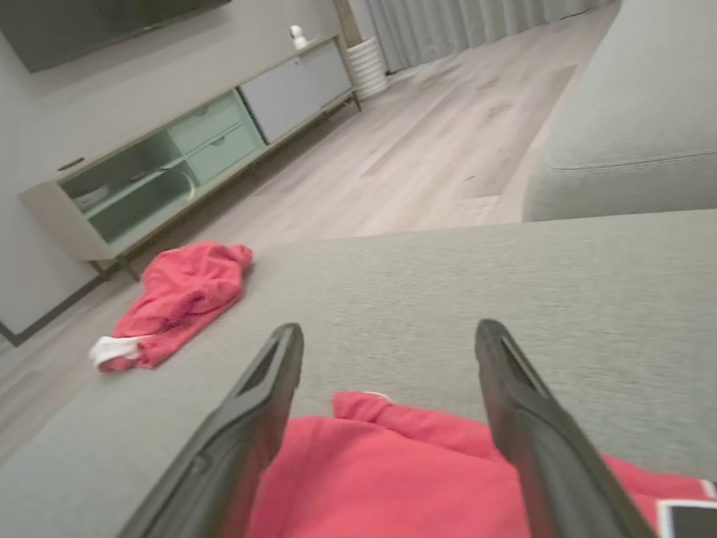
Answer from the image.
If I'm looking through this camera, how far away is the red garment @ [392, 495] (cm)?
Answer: 14.3 cm, roughly.
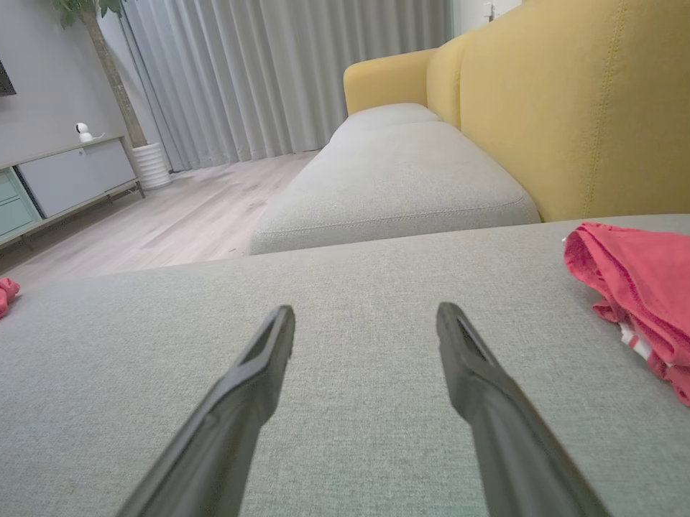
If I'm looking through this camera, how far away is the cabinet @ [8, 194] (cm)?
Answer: 197.6 cm, roughly.
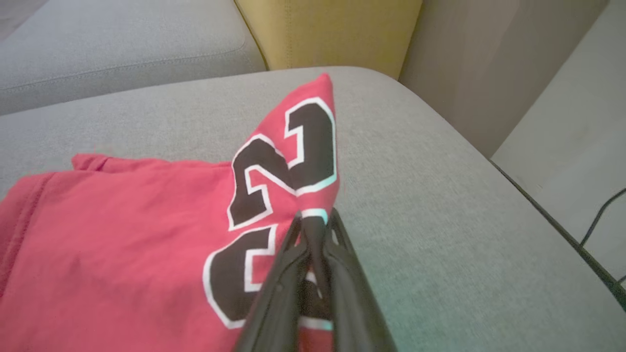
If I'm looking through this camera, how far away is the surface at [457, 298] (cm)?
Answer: 16.1 cm, roughly.
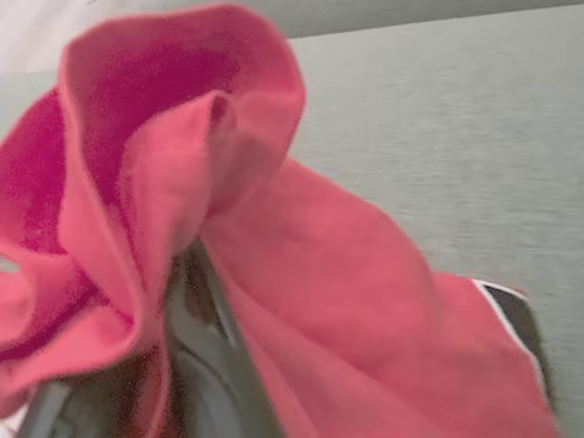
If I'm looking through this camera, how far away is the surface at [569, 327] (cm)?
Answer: 21.4 cm, roughly.
